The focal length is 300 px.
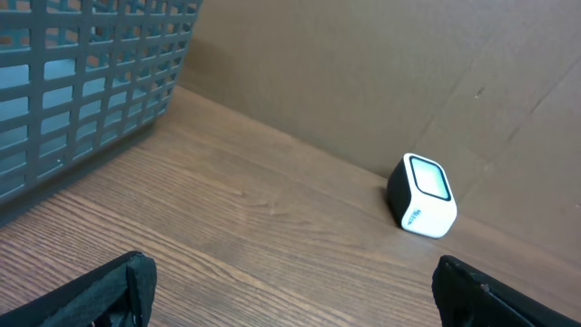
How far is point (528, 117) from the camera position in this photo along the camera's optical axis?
1.743 feet

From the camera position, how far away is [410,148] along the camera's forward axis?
60.1cm

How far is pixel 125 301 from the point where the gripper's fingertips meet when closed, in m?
0.048

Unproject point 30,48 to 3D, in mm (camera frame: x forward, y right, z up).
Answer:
(179, -160, 71)

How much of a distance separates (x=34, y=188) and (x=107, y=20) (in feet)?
0.510

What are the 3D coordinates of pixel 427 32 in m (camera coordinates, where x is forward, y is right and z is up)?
(0.511, 0.236, 0.231)

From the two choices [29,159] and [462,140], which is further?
[462,140]

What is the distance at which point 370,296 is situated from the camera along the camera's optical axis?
336 millimetres

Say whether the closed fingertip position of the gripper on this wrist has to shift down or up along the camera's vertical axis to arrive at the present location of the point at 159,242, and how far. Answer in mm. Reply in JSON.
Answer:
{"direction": "down", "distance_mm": 43}

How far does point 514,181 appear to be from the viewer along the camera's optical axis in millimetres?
583

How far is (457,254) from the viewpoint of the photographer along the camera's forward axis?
0.480m

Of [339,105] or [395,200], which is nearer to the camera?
[395,200]

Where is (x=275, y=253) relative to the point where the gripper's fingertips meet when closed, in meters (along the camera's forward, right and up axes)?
(0.242, -0.017, -0.068)

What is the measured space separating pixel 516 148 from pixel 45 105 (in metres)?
0.698

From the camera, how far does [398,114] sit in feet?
1.899

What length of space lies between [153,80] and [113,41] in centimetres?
9.7

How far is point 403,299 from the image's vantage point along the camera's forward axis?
0.352 m

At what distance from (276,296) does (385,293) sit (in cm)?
14.1

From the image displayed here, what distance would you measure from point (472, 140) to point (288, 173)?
368 mm

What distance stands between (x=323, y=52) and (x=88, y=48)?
0.421 m

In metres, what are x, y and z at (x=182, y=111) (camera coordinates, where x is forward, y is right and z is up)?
(0.542, -0.202, 0.098)

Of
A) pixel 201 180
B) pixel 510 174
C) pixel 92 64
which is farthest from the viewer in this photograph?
pixel 510 174

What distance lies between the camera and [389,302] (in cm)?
33.8

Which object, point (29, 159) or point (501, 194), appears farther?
point (501, 194)

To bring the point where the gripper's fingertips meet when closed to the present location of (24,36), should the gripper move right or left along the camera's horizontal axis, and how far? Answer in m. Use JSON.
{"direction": "left", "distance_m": 0.165}

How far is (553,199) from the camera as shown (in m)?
0.581

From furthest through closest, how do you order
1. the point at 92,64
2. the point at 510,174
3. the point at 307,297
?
the point at 510,174, the point at 307,297, the point at 92,64
